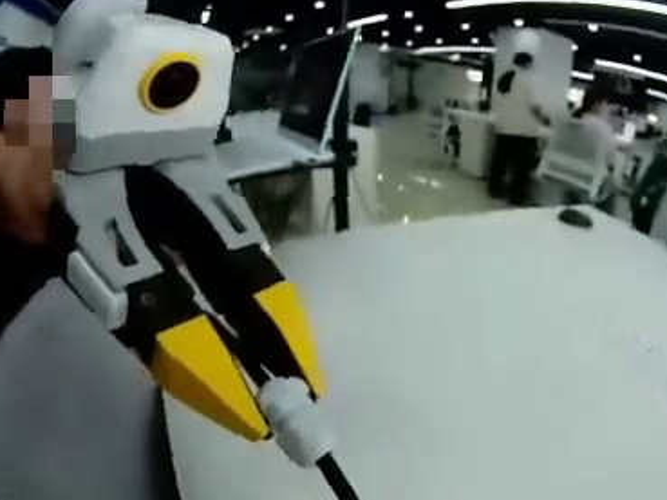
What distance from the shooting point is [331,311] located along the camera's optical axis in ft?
1.603

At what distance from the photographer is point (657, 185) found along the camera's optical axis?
6.053 feet

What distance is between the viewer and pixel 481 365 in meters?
0.390

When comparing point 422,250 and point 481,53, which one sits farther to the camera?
point 481,53

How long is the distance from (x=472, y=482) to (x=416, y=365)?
154 mm

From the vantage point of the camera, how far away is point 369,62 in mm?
5432

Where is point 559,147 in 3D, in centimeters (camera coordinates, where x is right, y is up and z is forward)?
(168.2, 87.5, 250.4)

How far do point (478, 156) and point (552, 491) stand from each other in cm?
412.1

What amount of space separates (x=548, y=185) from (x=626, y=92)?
1230 millimetres

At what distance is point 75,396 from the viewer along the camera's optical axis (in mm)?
254

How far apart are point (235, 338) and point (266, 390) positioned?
0.096ft

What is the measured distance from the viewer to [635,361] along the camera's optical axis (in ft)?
1.245

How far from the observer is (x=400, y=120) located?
5240 mm

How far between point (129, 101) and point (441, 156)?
4.804 meters

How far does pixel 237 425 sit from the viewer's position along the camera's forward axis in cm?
11.2

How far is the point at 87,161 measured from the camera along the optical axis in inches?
4.94

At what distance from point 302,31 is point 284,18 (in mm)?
348

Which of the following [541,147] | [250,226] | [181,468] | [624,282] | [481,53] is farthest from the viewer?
[481,53]

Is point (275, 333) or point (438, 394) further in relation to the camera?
point (438, 394)

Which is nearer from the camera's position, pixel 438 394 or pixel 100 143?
pixel 100 143

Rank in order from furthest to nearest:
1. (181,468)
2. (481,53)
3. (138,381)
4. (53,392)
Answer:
(481,53), (138,381), (181,468), (53,392)

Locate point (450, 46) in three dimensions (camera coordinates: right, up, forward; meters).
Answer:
(1.736, 3.342, 5.273)

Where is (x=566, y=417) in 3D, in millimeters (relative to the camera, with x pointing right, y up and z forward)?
(239, -163, 310)
